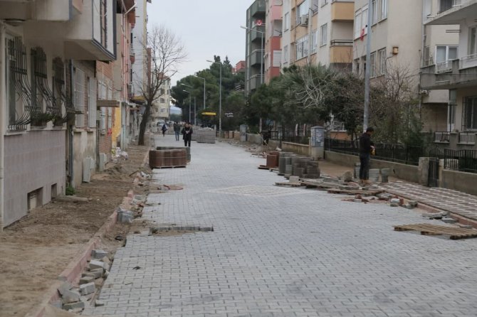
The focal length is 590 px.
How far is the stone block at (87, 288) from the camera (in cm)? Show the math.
Edges: (79, 290), (95, 286)
Real size ≈ 18.1 cm
Size in pixels = sqrt((95 - 79)^2 + (290 - 286)^2) = 16 px
Depth = focal length * real size / size in pixels = 590 * 18.1 / 16 = 667.4 cm
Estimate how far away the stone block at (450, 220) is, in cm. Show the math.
Edges: (441, 219), (456, 221)
Real size ≈ 33.3 cm
Size in pixels = sqrt((456 - 441)^2 + (221 - 219)^2) = 15 px
Depth = focal length * real size / size in pixels = 590 * 33.3 / 15 = 1309.8 cm
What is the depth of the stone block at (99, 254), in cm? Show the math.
Edges: (91, 253), (107, 254)
Real size ≈ 22.7 cm
Size in pixels = sqrt((107 - 91)^2 + (254 - 253)^2) = 16 px
Depth = focal length * real size / size in pixels = 590 * 22.7 / 16 = 837.1 cm
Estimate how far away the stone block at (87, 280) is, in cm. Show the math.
Edges: (79, 281), (94, 278)
Real size ≈ 18.2 cm
Size in pixels = sqrt((94 - 79)^2 + (281 - 278)^2) = 15 px
Depth = focal length * real size / size in pixels = 590 * 18.2 / 15 = 715.9 cm
